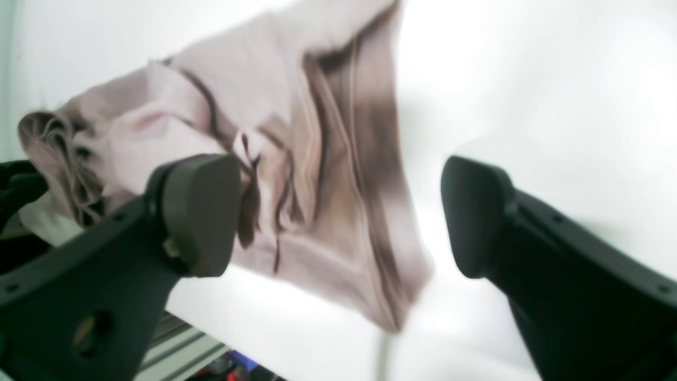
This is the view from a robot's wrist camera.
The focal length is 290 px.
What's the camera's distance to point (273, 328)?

Close to 22.6 centimetres.

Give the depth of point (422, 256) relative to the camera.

That's 17.3 centimetres.

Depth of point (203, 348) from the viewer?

Point (203, 348) sits about 36.4 centimetres away.

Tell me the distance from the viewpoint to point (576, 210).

Estimated at 13.3 centimetres.

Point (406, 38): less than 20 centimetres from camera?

Yes.

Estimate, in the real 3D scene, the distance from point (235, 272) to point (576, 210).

About 23.3 centimetres, straight-line.

